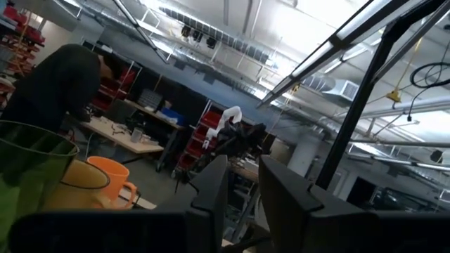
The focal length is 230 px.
Operator: From the fingertips, how would one move along the gripper's axes to arrive at the amber mug at (77, 194)?
Robot: 22.7cm left / 14.5cm down / 17.7cm forward.
Operator: How far ahead of your fingertips is the green tumbler at (31, 143), counting only the way the gripper faces?
Robot: 17.0cm.
Operator: What's the left-right separation from the fingertips to the green tumbler at (31, 143)?
Robot: 26.3cm left.
